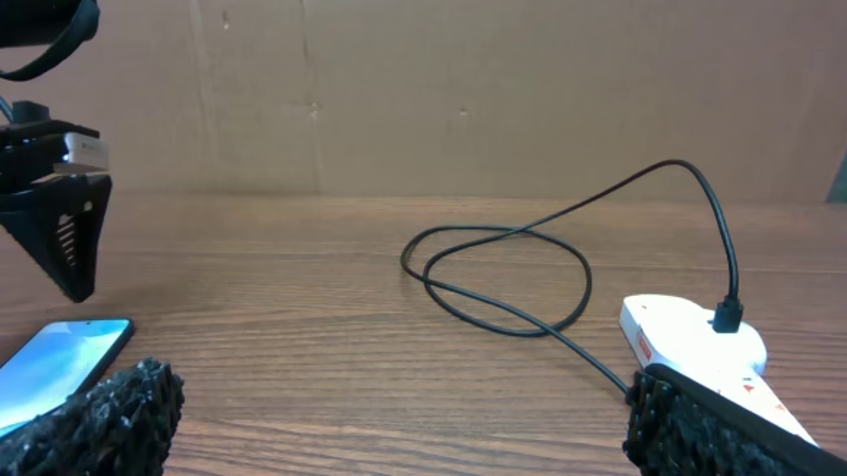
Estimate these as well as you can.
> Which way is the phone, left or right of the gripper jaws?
left
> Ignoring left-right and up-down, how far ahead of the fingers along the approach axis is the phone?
0.192 metres
